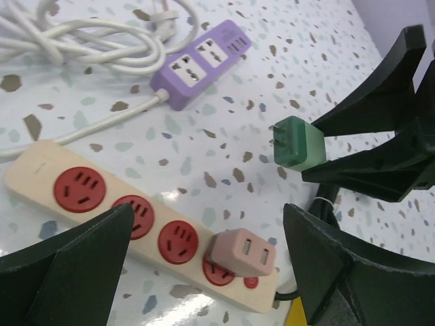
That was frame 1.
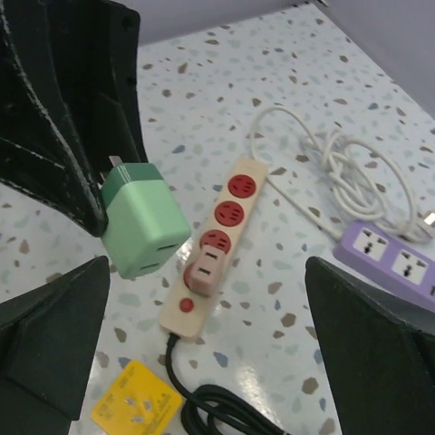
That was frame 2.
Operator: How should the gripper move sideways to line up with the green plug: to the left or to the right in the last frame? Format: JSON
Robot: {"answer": "left"}
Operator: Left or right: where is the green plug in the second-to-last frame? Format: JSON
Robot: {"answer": "right"}
